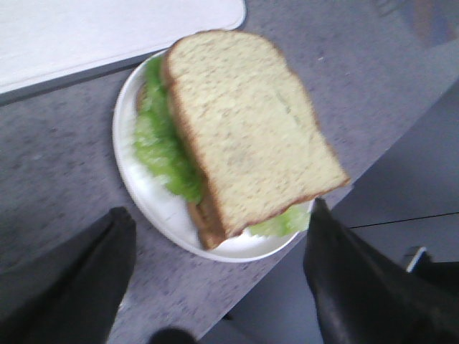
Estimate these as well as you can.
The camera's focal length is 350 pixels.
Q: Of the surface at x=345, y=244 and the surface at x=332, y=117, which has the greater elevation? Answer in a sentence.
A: The surface at x=345, y=244 is higher.
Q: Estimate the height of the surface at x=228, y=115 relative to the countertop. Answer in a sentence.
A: Its height is 0.064 m.
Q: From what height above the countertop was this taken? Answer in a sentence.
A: The camera is at 0.246 m.
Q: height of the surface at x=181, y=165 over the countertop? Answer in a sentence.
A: It's 0.029 m up.
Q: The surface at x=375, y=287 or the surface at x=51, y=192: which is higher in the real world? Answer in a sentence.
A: The surface at x=375, y=287 is higher.
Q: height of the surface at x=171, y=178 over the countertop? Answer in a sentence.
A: Its height is 0.026 m.
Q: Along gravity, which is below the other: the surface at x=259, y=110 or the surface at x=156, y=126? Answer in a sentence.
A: The surface at x=156, y=126 is lower.
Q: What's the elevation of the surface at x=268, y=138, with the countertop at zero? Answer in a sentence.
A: Its height is 0.066 m.
